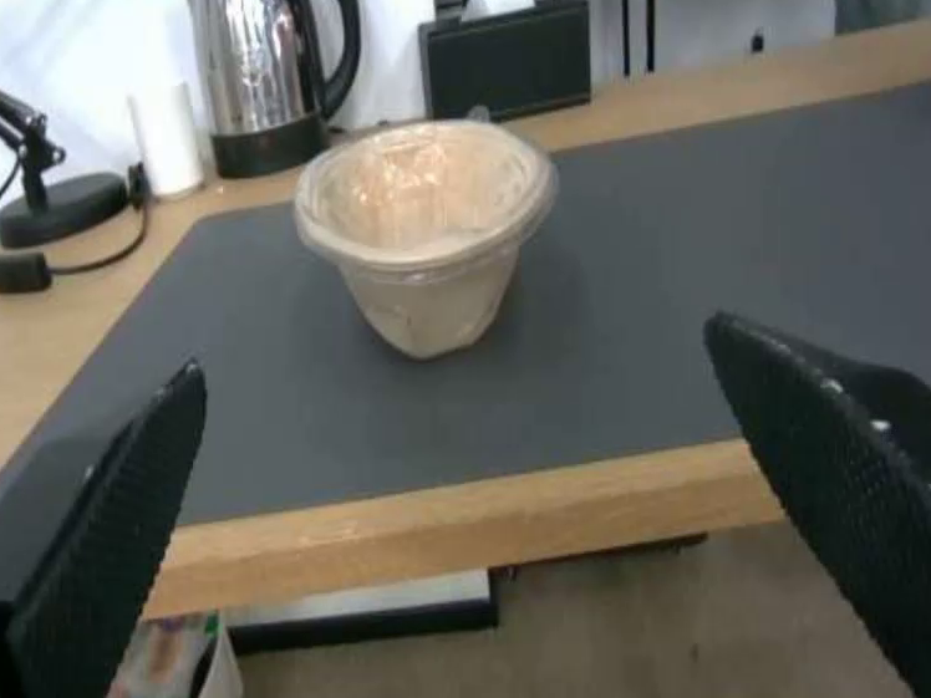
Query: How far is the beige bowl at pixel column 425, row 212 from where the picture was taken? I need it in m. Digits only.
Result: 0.410
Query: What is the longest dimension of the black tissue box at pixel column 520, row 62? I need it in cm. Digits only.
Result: 20.0
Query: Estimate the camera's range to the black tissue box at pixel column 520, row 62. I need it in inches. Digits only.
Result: 27.8
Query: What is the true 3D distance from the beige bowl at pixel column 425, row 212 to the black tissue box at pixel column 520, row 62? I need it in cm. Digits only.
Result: 36.0
